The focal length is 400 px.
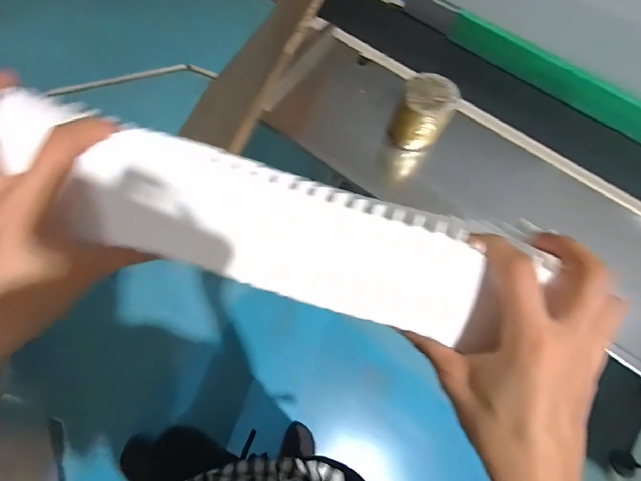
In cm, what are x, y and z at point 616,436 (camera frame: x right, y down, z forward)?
(103.0, 68.8, 149.0)

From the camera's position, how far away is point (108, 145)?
0.767 feet

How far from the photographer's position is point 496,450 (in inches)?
9.03

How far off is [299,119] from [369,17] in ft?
0.779

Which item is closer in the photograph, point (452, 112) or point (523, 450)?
point (523, 450)

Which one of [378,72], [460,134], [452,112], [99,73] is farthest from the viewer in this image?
[99,73]

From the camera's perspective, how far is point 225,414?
1248 millimetres

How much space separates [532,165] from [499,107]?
29.6 cm

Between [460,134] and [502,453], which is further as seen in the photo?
[460,134]

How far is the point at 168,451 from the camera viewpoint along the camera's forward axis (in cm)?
68.8

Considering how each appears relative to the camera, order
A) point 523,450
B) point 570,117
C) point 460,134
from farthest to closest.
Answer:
point 460,134, point 570,117, point 523,450

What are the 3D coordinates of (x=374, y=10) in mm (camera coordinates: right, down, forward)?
(102, -450, 787)

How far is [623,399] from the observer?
148.5 cm

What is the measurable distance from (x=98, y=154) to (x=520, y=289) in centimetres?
26.4

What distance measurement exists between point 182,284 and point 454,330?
1.161 metres

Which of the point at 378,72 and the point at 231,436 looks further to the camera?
the point at 231,436

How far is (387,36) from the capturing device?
82.8 cm

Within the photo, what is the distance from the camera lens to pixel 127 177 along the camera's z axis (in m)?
0.237

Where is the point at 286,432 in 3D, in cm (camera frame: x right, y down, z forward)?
(-10.8, 59.9, 122.5)

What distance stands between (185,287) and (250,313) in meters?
0.235

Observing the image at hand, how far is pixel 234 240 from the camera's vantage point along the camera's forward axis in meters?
0.260

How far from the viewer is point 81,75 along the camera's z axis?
2.003 m

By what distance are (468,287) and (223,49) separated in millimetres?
2294
